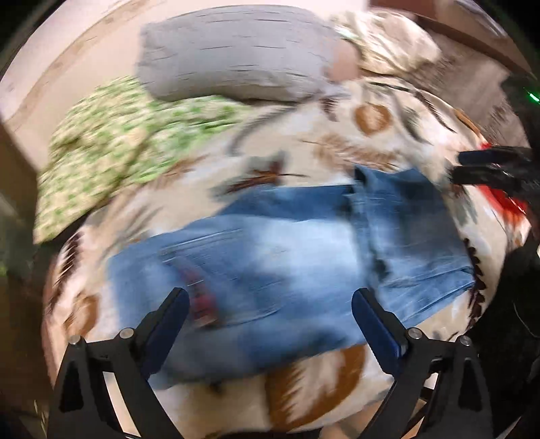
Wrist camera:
What's the camera-distance offset of the spot at pixel (100, 314) beyond the spot at pixel (324, 335)?
Answer:
2.0 in
Compute the depth of the spot at pixel (220, 303) in camera coordinates.
Answer:
7.8 in
Give me the direct distance from the spot at pixel (374, 240) to the spot at pixel (324, 335).
Answer:
4.8 in
Estimate depth: the spot at pixel (146, 225).
Answer:
12.9 in
What is the depth value of the spot at pixel (374, 240)?
Answer:
8.7 in
For this image, determine the depth of the spot at pixel (286, 359).
Answer:
7.1 in
Checking: how far is the spot at pixel (290, 249) from my camera right now?
Answer:
8.8 in
